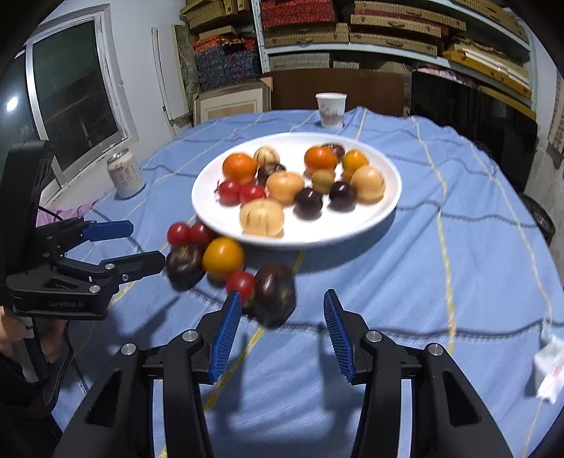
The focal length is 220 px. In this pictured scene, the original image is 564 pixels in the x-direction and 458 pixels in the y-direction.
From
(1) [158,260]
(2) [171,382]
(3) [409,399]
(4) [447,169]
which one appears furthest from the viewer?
(4) [447,169]

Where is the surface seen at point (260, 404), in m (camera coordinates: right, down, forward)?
(-0.015, 0.109, 0.113)

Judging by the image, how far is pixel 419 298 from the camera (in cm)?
15.2

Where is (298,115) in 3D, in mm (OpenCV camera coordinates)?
(45, -372, 569)

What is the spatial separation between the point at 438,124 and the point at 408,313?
129.0cm

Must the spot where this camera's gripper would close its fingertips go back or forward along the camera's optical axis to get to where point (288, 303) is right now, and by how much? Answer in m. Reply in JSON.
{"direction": "forward", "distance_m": 0.023}

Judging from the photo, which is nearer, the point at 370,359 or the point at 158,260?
the point at 370,359

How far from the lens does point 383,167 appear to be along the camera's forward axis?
0.253 metres

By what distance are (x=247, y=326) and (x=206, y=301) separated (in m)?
0.046

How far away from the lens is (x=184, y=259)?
0.630ft

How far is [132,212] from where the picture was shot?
0.310 m

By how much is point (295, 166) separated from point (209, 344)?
0.947ft

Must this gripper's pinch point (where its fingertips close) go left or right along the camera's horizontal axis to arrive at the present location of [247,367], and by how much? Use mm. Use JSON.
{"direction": "left", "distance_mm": 26}

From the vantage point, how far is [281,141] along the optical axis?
341mm

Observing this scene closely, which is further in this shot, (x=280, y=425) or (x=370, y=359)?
(x=280, y=425)

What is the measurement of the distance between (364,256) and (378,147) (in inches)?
11.55

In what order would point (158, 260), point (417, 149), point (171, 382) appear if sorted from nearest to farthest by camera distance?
point (171, 382) < point (158, 260) < point (417, 149)

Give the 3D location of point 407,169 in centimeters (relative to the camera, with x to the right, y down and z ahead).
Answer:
(20.5, -11.7, 30.3)

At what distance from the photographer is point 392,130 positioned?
0.444 metres

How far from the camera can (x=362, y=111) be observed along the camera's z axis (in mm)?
539

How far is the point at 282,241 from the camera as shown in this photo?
17.0 cm

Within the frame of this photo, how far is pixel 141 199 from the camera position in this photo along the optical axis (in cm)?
33.7

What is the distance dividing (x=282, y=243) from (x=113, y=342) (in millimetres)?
192

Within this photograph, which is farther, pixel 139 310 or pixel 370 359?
pixel 139 310

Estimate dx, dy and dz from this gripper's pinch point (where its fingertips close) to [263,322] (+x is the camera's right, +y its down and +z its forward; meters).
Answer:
(-0.017, 0.028, 0.032)

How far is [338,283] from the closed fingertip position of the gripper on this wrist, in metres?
0.065
